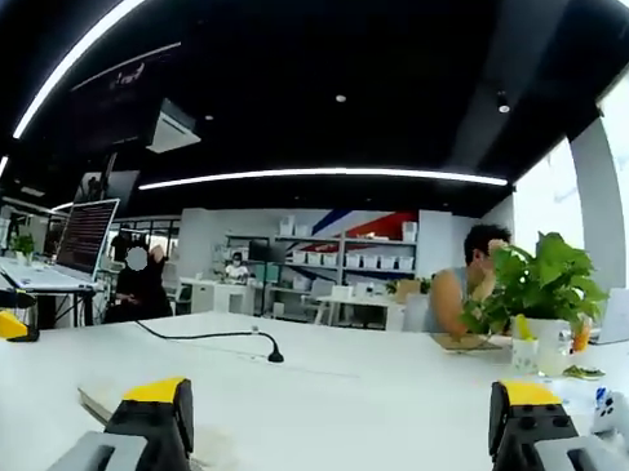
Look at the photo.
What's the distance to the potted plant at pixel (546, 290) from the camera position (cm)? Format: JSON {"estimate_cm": 47.7}
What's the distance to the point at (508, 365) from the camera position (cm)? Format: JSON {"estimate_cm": 50.3}
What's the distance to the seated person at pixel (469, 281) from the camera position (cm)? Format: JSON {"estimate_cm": 108.4}
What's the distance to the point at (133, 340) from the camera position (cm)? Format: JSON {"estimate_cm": 53.5}
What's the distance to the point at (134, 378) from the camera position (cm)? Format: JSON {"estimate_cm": 33.3}
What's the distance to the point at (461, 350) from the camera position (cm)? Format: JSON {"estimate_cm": 70.5}
